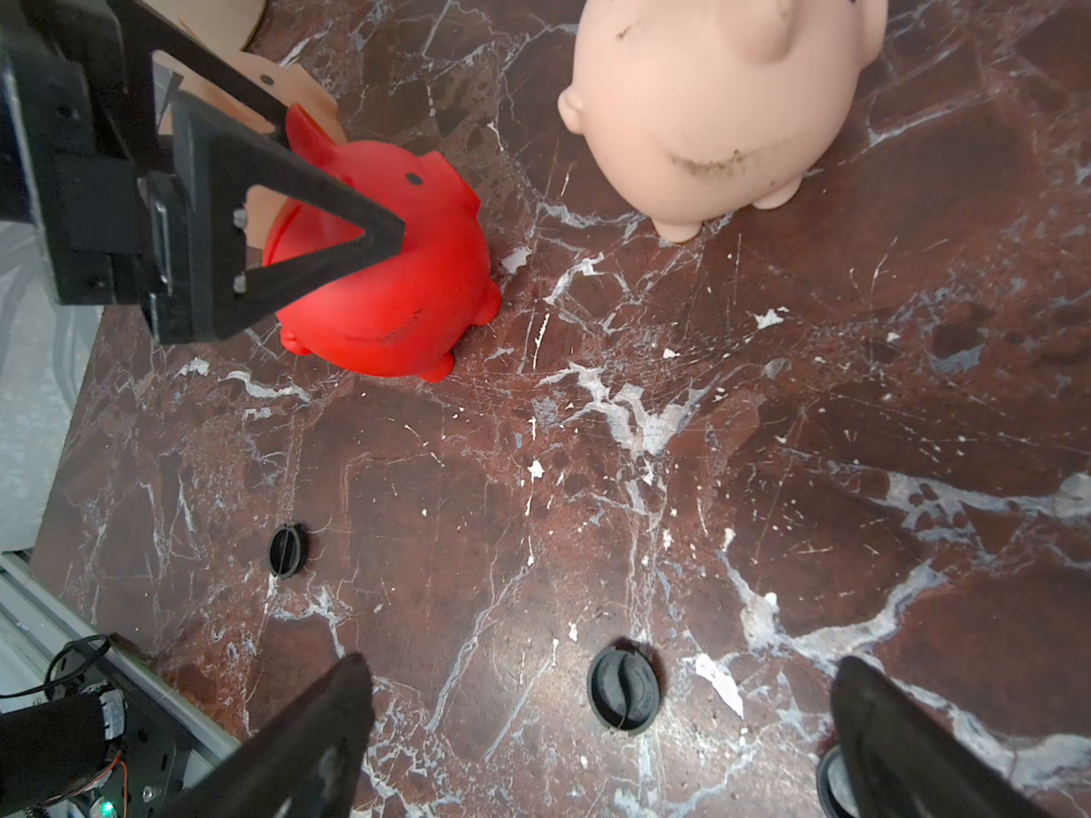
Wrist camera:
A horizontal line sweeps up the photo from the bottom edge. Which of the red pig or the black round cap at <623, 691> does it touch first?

the black round cap

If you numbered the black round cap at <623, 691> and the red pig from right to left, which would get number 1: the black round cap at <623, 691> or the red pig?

the black round cap

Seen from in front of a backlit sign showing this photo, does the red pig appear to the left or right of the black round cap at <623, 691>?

left

